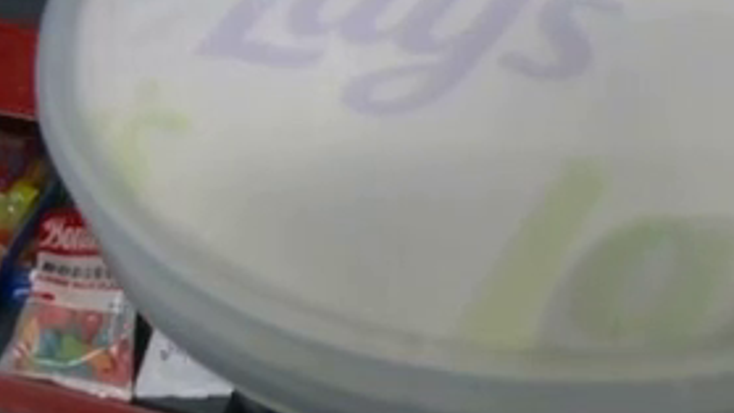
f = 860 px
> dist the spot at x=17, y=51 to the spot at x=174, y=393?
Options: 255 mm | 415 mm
415 mm
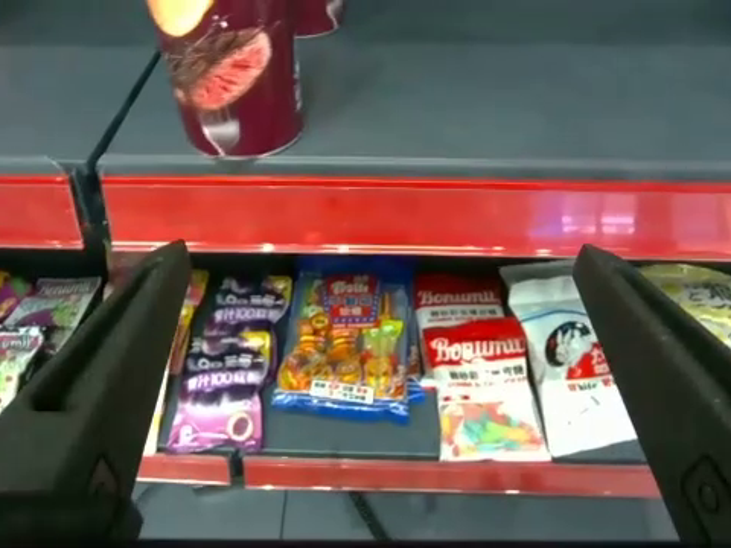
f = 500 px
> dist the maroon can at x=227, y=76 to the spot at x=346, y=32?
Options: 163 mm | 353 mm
163 mm
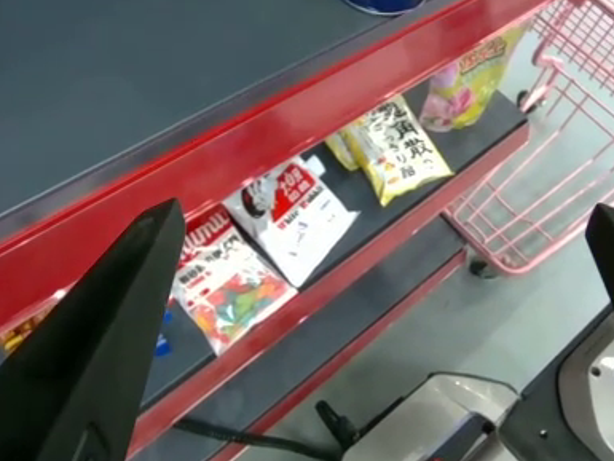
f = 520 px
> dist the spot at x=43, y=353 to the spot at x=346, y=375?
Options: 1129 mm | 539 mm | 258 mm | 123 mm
1129 mm
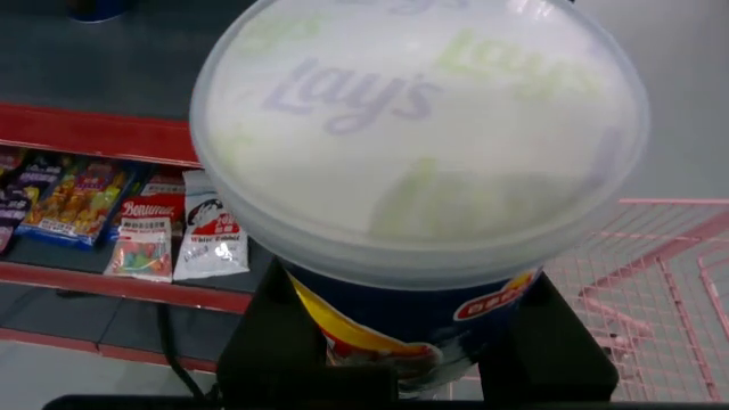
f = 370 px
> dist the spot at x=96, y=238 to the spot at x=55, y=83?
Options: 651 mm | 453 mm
453 mm
